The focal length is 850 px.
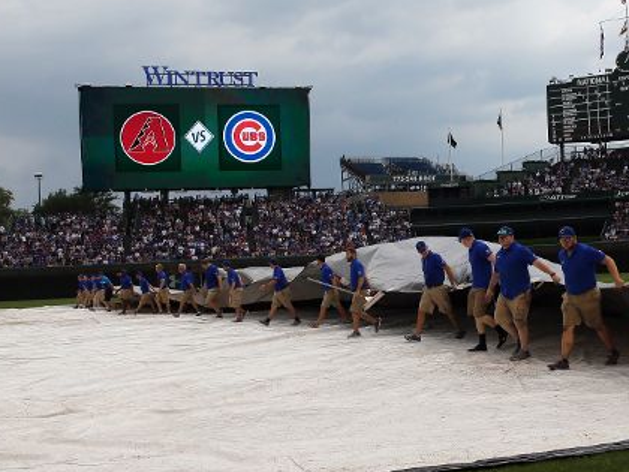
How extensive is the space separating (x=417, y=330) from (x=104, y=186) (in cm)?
3348

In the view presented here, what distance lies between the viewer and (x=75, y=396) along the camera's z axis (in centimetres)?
856

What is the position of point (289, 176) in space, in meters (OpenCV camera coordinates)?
(-1.23, -3.09, 44.71)

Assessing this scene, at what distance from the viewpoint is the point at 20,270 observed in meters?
39.4

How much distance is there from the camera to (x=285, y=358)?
10710mm

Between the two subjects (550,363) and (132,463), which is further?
(550,363)

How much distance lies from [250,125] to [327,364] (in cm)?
3508

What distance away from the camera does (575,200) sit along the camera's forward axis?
4904 centimetres

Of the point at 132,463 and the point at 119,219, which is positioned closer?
the point at 132,463

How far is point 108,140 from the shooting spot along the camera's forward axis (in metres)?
43.0

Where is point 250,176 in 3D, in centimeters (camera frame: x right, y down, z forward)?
(-318, -304, 4425)

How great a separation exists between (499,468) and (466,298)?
25.0ft

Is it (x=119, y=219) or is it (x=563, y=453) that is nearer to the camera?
(x=563, y=453)

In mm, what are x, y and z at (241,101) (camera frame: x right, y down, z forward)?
(-3589, -6774, 43915)

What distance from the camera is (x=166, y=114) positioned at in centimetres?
4344

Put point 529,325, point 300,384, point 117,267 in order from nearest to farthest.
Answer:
1. point 300,384
2. point 529,325
3. point 117,267

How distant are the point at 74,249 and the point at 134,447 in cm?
4038

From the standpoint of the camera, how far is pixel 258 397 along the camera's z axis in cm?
786

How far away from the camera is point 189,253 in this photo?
145ft

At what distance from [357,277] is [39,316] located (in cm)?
1185

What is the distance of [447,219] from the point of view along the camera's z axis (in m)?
51.3

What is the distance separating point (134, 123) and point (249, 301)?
86.7 feet

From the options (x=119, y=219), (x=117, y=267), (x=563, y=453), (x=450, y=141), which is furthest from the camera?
(x=450, y=141)
